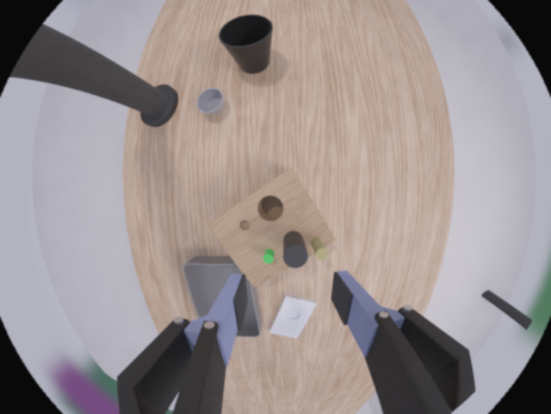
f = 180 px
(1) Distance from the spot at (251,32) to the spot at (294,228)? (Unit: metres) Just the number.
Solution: 0.33
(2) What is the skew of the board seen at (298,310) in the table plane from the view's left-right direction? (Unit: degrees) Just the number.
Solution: 72
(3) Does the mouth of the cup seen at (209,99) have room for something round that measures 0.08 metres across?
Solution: Nope.
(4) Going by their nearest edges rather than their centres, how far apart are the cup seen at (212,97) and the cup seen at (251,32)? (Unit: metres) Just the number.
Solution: 0.06
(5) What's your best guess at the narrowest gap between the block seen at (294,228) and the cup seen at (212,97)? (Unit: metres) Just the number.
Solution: 0.15
